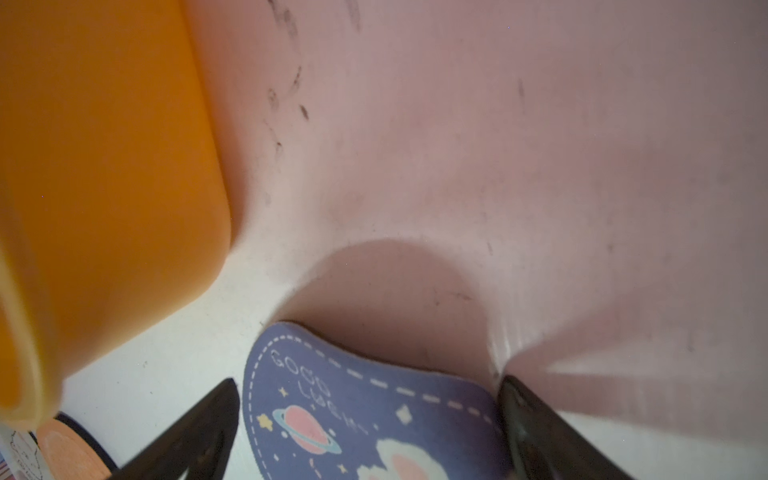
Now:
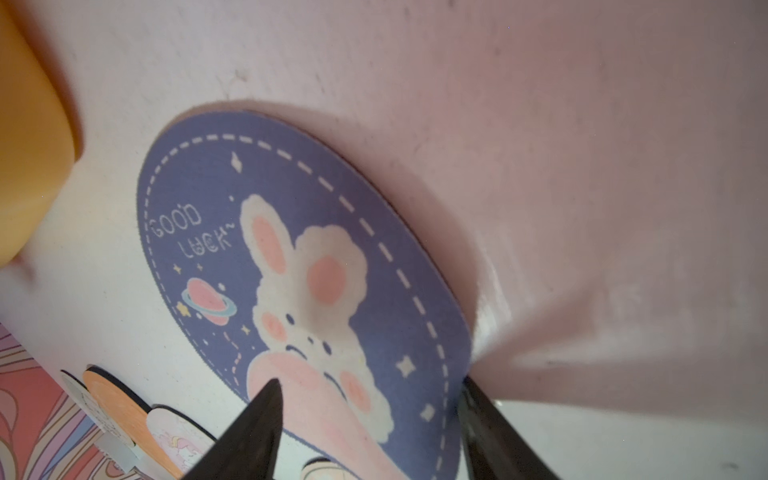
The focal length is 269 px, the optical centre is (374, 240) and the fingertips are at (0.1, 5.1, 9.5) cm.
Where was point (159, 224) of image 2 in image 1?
[283, 359]
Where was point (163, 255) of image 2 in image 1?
[271, 375]
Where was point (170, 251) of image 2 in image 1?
[285, 379]
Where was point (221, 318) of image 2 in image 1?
[316, 448]
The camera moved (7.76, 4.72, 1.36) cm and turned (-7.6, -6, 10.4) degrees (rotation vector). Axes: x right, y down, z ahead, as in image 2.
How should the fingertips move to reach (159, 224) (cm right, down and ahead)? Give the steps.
Match in image 1: (283, 359)
Lens distortion: small
Without the rotation = (283, 359) rotated by (7.6, 6, -10.4) degrees = (335, 327)
Parallax in x = 335 - 159 = 176 px
Pixels from centre = 335 - 374 = -39 px
Depth = (focal length * move right - pixels from centre * move ahead) / parallax = (269 * 7.76 - (-39) * 1.36) / 176 = (2087.44 - (-53.04)) / 176 = 2140.48 / 176 = 12.2 cm
Right of the camera = (x - centre x) * depth / focal length = (159 - 374) * 12.2 / 269 = -9.8 cm
Down from the camera = (y - centre y) * depth / focal length = (224 - 240) * 12.2 / 269 = -0.7 cm
From the fingertips = (right, down, depth) - fingertips = (-9.8, -0.7, 12.2) - (0.1, 5.1, 9.5) = (-9.9, -5.8, 2.7) cm
Is that point where the fingertips would close? no
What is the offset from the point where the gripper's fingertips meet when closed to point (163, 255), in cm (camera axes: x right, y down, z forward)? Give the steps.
Match in image 1: (271, 375)
Lens distortion: small
Without the rotation = (271, 375) rotated by (7.6, 6, -10.4) degrees = (327, 342)
Parallax in x = 327 - 163 = 164 px
Pixels from centre = 327 - 374 = -47 px
Depth = (focal length * move right - pixels from centre * move ahead) / parallax = (269 * 7.76 - (-47) * 1.36) / 164 = (2087.44 - (-63.92)) / 164 = 2151.36 / 164 = 13.1 cm
Right of the camera = (x - centre x) * depth / focal length = (163 - 374) * 13.1 / 269 = -10.3 cm
Down from the camera = (y - centre y) * depth / focal length = (255 - 240) * 13.1 / 269 = 0.7 cm
From the fingertips = (right, down, depth) - fingertips = (-10.3, 0.7, 13.1) - (0.1, 5.1, 9.5) = (-10.4, -4.4, 3.6) cm
Is that point where the fingertips would close? no
